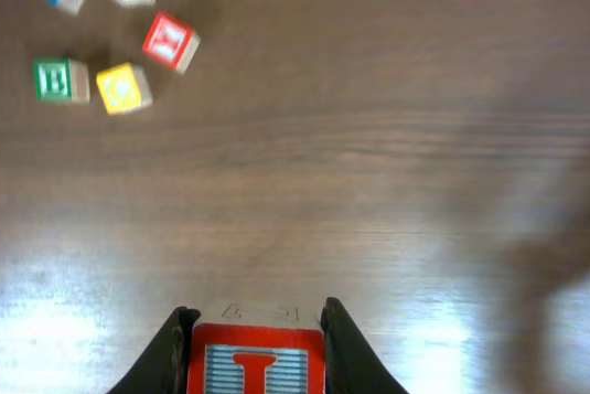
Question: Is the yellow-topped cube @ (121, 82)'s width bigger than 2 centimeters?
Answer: yes

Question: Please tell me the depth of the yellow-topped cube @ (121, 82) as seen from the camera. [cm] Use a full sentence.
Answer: The yellow-topped cube @ (121, 82) sits 28.2 centimeters from the camera.

